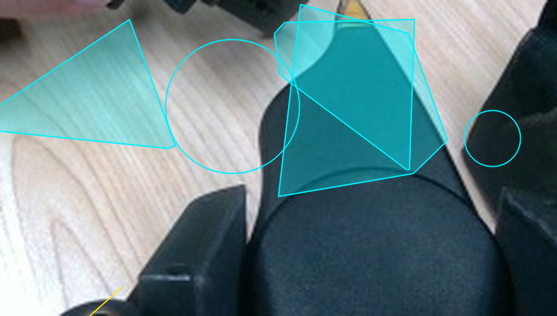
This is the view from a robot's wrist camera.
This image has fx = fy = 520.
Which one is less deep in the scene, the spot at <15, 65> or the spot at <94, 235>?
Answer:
The spot at <94, 235> is in front.
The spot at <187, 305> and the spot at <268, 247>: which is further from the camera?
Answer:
The farther one is the spot at <268, 247>.
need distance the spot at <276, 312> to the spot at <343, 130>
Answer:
Close to 4 cm.
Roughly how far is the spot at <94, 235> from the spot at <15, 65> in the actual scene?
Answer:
8 cm or so.
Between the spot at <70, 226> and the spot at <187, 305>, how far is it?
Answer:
Around 12 cm.
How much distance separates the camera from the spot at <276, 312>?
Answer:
It's roughly 9 cm from the lens.
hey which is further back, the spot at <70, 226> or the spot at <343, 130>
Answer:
The spot at <70, 226> is further away.
